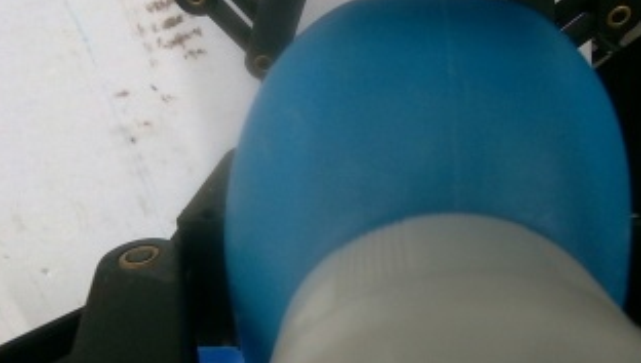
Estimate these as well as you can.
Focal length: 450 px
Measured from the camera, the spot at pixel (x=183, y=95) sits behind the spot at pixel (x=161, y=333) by 22.0 centimeters.
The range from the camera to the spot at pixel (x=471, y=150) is 7.0 centimeters.
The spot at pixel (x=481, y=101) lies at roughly 7.2 centimeters from the camera.
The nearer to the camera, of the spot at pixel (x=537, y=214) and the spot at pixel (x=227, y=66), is the spot at pixel (x=537, y=214).
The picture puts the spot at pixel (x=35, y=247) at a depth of 36.1 centimeters.
